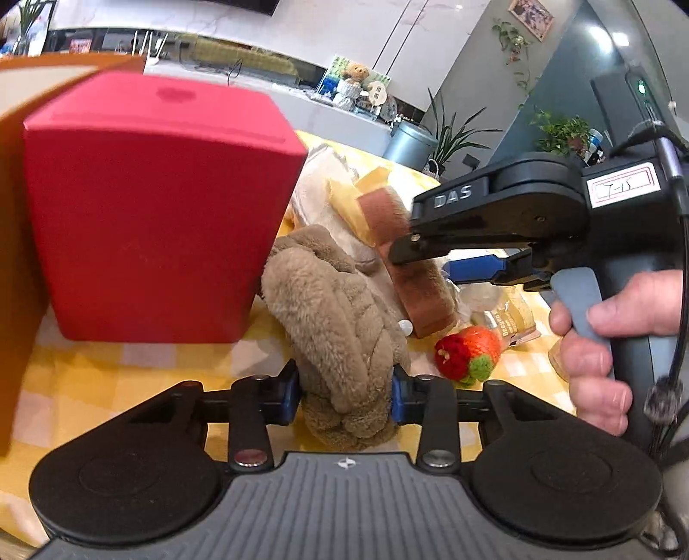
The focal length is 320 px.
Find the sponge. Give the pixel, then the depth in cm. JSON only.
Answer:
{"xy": [424, 297], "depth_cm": 20.5}

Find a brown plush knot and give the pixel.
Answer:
(340, 302)

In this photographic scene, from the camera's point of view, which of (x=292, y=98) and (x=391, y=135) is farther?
(x=391, y=135)

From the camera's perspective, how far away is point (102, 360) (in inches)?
5.41

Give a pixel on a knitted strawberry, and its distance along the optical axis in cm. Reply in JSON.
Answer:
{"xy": [467, 353], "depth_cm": 21.7}

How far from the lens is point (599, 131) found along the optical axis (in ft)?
6.89

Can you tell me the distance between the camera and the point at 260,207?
123mm

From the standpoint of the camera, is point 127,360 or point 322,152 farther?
point 322,152

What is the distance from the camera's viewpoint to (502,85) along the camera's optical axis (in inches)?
68.06

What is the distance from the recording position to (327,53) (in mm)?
1395

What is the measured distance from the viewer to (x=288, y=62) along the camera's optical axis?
1390mm

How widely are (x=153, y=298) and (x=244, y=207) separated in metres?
0.07

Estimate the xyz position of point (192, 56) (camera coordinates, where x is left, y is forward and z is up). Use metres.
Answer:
(0.788, 1.188, 1.214)

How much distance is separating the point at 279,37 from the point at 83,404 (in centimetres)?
179.9

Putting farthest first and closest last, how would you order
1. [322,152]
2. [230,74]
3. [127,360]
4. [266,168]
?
[230,74] > [322,152] > [127,360] > [266,168]

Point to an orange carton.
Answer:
(13, 259)

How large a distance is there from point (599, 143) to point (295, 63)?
285.0cm

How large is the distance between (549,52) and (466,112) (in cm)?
95.0

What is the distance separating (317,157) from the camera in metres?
0.28

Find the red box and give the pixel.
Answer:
(151,207)

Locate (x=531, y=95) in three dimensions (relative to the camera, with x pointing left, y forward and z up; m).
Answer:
(-1.394, 1.791, 1.479)

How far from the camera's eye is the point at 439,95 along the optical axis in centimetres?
173.5
